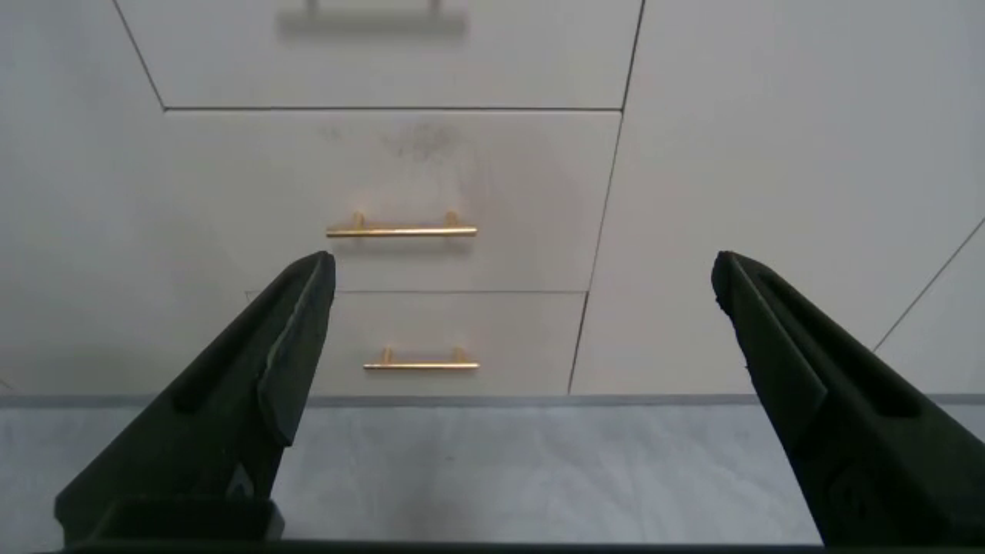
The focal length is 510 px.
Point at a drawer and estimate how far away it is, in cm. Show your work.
Location: (237, 53)
Opposite edges: (140, 53), (631, 53)
Size in the image = 631 - 140 = 491 px
True size ≈ 39.1 cm
Distance = focal length × true size / size in the image = 510 × 39.1 / 491 = 40.6 cm
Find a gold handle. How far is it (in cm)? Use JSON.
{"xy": [459, 363], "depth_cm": 68.0}
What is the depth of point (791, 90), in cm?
42.8
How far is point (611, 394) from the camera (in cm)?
77.2
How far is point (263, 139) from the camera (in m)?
0.451
